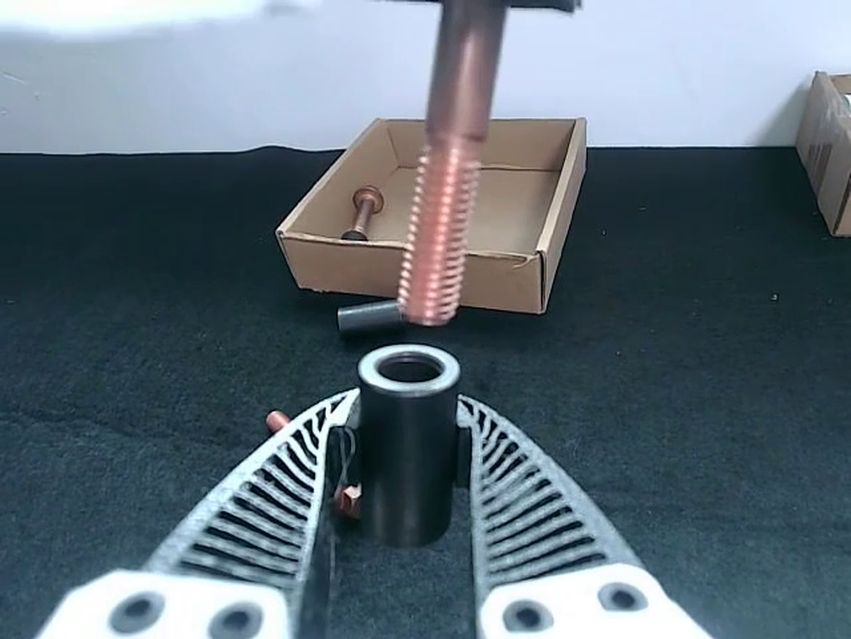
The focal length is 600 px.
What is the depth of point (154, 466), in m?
0.281
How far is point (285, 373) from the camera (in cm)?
31.7
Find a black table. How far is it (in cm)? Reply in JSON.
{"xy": [690, 400], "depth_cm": 26.6}
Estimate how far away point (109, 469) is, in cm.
28.4
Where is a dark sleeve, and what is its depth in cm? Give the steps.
Location: (407, 466)
Edge pixels: (409, 345), (409, 546)
Apparent size = 546 - 345 = 201 px
Actual size ≈ 4.1 cm
Depth = focal length * actual size / apparent size = 600 * 4.1 / 201 = 12.2 cm
